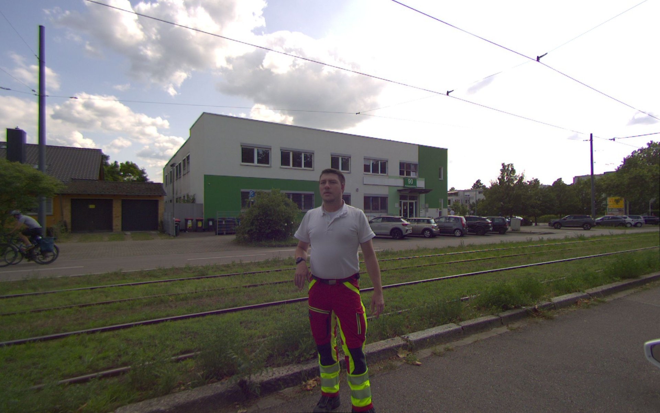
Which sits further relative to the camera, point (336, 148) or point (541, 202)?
point (541, 202)

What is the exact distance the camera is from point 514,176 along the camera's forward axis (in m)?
47.1

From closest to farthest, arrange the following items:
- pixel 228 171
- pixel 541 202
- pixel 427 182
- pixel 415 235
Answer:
pixel 415 235
pixel 228 171
pixel 427 182
pixel 541 202

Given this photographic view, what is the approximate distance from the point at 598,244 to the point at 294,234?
1732cm

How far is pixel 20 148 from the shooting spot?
84.8ft

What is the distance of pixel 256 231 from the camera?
59.6 ft

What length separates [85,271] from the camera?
8.92m

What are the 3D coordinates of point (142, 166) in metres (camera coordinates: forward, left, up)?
(41.74, 23.47, 4.99)

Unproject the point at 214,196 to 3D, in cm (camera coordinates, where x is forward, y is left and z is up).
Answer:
(2765, 966, 101)

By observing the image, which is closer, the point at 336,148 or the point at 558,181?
the point at 336,148

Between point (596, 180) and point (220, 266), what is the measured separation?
56915 mm

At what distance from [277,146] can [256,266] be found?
22980mm

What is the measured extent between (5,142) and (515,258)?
34137mm

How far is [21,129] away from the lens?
2588cm

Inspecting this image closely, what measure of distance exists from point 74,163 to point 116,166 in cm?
1448

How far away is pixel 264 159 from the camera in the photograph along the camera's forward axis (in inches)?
1313

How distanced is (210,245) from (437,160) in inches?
1285

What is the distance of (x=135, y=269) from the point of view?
8.30m

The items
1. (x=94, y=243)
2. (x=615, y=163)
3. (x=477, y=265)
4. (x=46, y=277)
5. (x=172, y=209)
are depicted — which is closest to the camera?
(x=46, y=277)

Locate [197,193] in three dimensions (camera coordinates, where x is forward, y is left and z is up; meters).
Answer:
(29.00, 11.59, 1.30)

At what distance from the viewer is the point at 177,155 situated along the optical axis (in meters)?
38.8

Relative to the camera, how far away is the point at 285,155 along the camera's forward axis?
3690cm

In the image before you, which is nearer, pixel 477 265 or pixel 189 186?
pixel 477 265
